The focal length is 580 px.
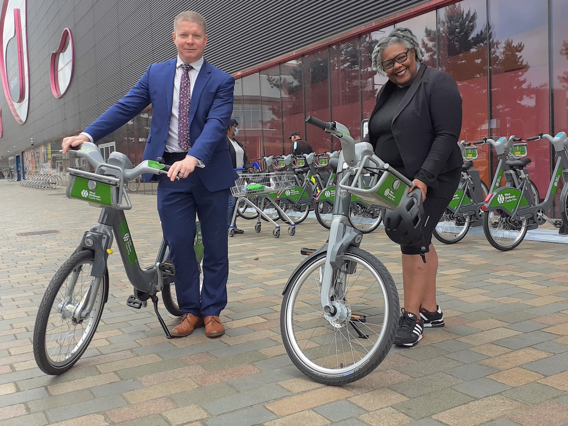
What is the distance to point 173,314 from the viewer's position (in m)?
4.14

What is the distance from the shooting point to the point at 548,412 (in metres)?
2.45

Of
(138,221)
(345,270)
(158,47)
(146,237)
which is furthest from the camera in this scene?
(158,47)

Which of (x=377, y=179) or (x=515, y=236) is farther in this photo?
(x=515, y=236)

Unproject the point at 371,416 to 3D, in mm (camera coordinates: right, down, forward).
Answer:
(376, 873, 2495)

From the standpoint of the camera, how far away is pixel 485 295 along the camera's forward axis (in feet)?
15.0

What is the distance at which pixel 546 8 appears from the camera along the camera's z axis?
950 cm

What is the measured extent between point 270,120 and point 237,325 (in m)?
14.0

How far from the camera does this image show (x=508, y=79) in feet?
33.2

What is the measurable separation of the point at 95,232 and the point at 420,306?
2.03 metres

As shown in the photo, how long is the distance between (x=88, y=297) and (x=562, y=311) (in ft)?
10.3

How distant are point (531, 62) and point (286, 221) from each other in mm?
4980

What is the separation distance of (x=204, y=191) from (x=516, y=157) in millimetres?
5114

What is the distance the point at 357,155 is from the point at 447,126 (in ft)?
2.09

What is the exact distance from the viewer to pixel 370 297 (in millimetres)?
3078

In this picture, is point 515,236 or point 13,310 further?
point 515,236

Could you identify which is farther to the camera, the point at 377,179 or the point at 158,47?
the point at 158,47

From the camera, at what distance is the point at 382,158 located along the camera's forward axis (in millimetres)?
3528

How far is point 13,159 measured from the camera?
234 feet

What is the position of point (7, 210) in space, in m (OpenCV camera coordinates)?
(-8.10, -0.07, 17.24)

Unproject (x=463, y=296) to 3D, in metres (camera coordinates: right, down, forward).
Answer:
(1.43, 0.66, 4.59)

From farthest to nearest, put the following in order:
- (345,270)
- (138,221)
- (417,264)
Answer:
(138,221) > (417,264) > (345,270)

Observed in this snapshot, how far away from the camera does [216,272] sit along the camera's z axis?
3830mm
